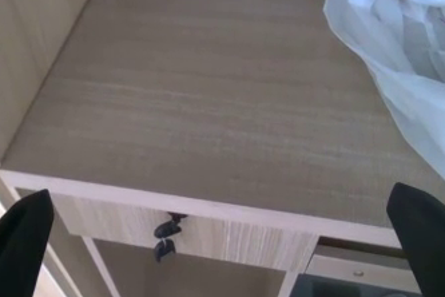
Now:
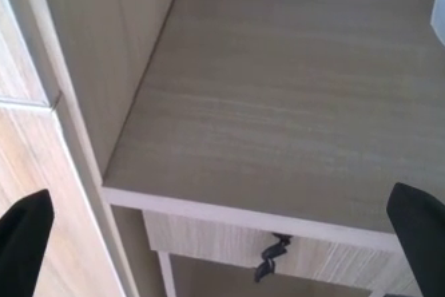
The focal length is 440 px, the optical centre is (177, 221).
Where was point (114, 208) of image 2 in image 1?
[19, 190]
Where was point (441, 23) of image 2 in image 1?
[336, 10]
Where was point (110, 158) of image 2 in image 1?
[10, 142]
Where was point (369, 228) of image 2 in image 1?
[249, 204]
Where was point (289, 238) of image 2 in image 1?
[182, 217]
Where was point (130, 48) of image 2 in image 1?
[29, 38]
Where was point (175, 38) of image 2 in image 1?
[89, 29]
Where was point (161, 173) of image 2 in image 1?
[55, 155]
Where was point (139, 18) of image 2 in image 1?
[41, 9]
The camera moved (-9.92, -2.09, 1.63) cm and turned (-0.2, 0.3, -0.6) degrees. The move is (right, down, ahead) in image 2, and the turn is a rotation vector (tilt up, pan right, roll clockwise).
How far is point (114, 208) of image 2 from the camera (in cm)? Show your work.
Same point in image 1: (19, 190)
Lens distortion: small
With the camera's turn undone = (19, 190) rotated by (0.2, -0.3, 0.6) degrees = (17, 187)
Shift in x = 17 - 114 = -97 px
Pixels from centre = 17 - 177 = -160 px
Depth = (focal length · move right - pixels from centre · move ahead) / shift = (440 · (-9.92) - (-160) · 1.63) / (-97) = (-4364.8 - (-260.8)) / (-97) = -4104 / (-97) = 42.3 cm
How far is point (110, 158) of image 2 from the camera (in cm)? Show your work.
Same point in image 1: (10, 142)
Lens distortion: small
With the camera's turn undone = (10, 142) rotated by (0.2, -0.3, 0.6) degrees = (8, 138)
Shift in x = 8 - 110 = -102 px
Pixels from centre = 8 - 177 = -169 px
Depth = (focal length · move right - pixels from centre · move ahead) / shift = (440 · (-9.92) - (-169) · 1.63) / (-102) = (-4364.8 - (-275.47)) / (-102) = -4089.33 / (-102) = 40.1 cm
